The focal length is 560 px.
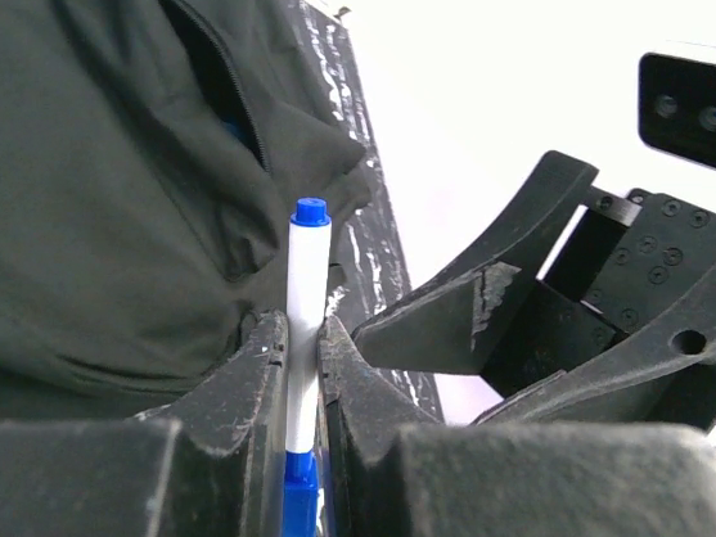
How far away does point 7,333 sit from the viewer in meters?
0.21

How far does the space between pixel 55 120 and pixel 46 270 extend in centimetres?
8.7

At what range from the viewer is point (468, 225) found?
2.689ft

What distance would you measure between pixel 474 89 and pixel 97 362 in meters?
0.70

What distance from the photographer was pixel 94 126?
31.6cm

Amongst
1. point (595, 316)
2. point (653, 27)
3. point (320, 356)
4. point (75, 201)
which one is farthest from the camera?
point (653, 27)

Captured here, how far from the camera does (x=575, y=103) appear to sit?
0.75m

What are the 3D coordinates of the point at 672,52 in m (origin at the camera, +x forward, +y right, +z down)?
(0.202, 0.110, -0.076)

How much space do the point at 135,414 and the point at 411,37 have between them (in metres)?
0.74

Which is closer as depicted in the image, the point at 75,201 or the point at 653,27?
the point at 75,201

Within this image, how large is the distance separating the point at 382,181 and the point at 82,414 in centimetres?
63.6

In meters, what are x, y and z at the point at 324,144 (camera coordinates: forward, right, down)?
(0.413, -0.026, -0.093)

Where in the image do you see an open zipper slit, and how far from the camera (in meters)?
[220,75], 0.337 meters

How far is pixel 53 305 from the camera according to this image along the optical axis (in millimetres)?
273

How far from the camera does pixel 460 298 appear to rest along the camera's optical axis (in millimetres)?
209

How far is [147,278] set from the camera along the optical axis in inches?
12.91

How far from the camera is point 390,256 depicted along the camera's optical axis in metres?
0.80

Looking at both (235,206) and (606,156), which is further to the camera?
(606,156)

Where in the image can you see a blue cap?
[300, 510]
